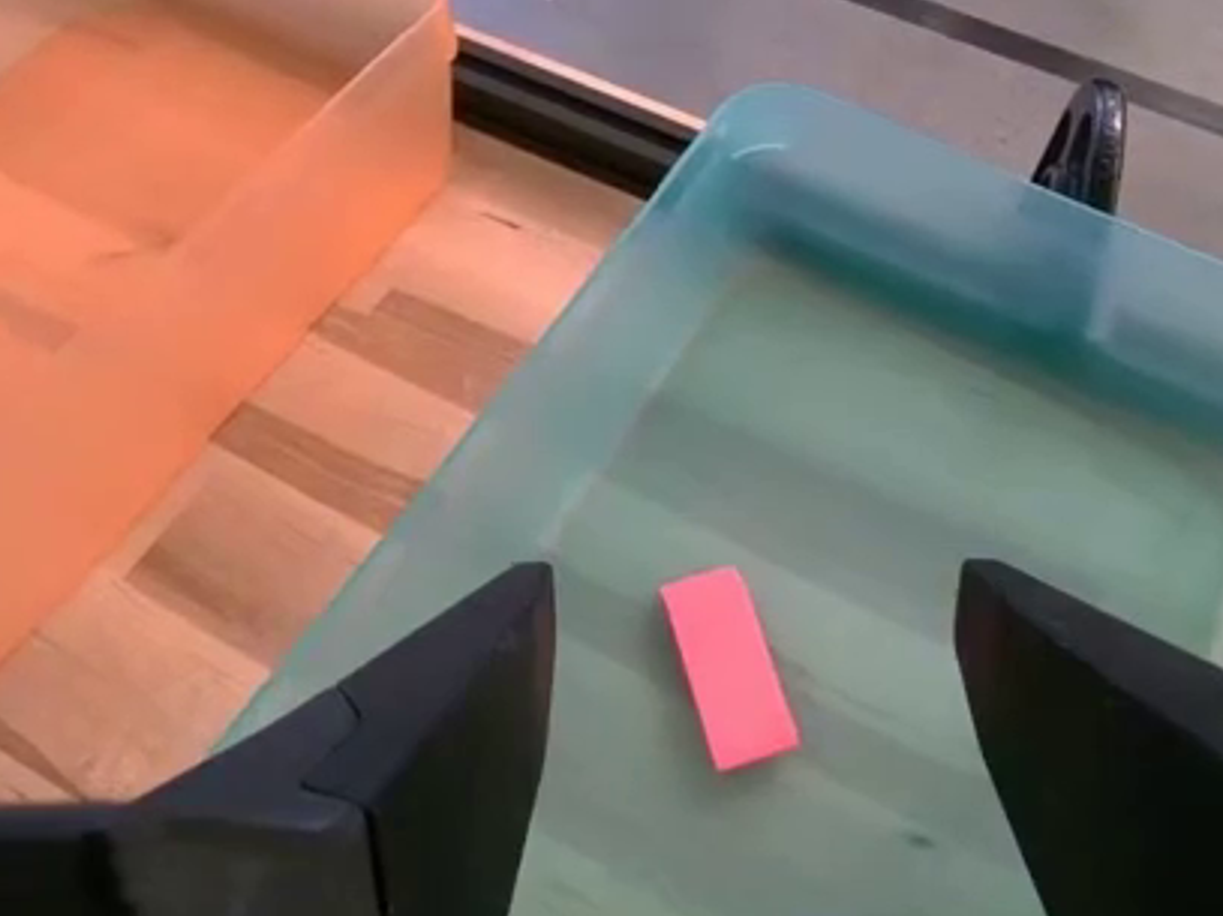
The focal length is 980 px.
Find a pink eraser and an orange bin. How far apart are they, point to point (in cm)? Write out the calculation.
Pink eraser: at (749, 722), depth ~ 23.5 cm
Orange bin: at (73, 103), depth ~ 34.2 cm
Offset across the image ~ 29.7 cm
Depth offset = 34.2 - 23.5 = 10.7 cm
Total distance = sqrt(offset across the image**2 + depth offset**2) = sqrt(29.7**2 + 10.7**2) = 31.6 cm
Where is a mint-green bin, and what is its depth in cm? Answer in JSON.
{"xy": [887, 370], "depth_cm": 29.5}
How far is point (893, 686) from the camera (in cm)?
25.0
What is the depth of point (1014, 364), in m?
0.29
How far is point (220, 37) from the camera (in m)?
0.35
